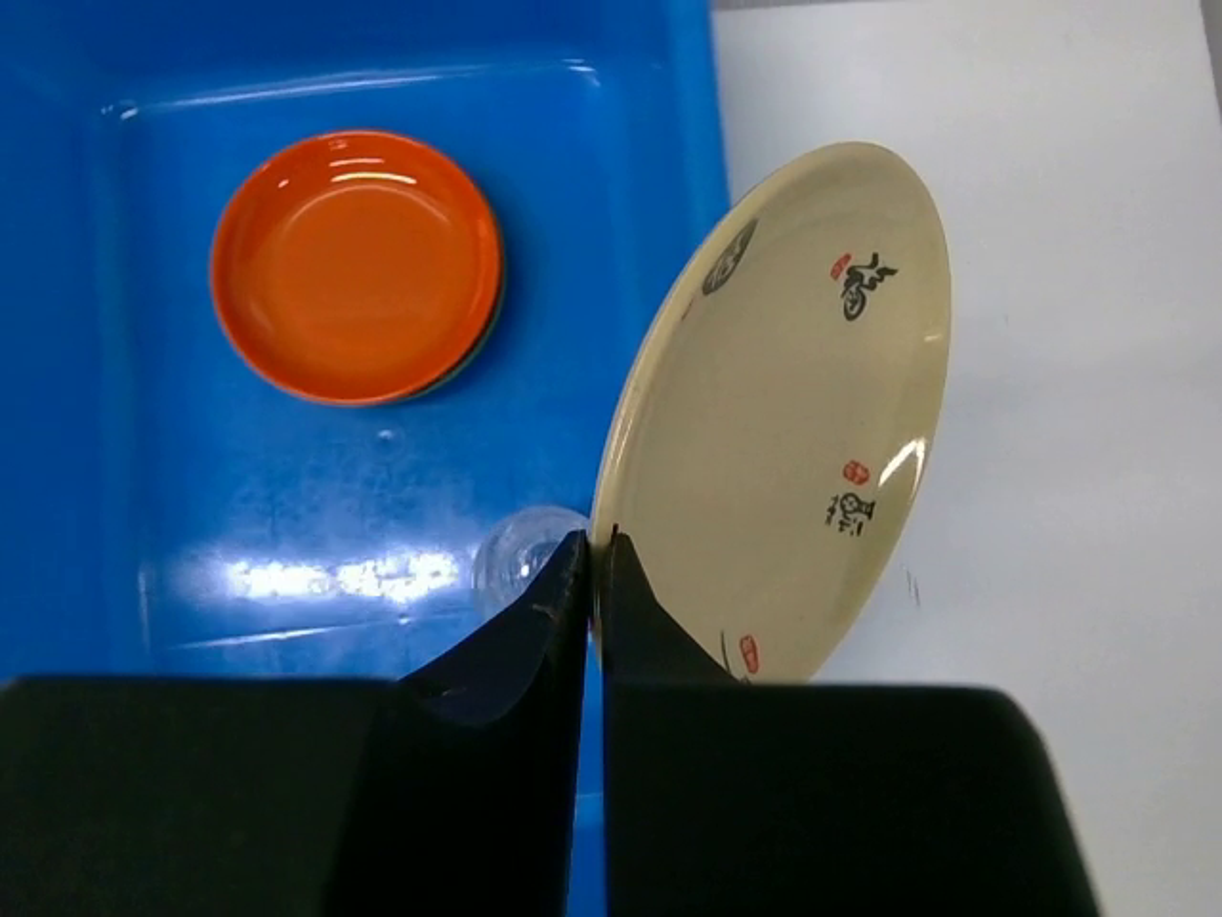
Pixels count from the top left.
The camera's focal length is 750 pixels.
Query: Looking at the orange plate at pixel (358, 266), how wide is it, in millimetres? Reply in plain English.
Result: That'd be about 152 millimeters.
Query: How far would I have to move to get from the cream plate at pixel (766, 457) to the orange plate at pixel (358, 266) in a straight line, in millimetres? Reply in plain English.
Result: 314 millimeters
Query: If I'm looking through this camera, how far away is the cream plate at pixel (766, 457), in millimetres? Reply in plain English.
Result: 188 millimeters from the camera.
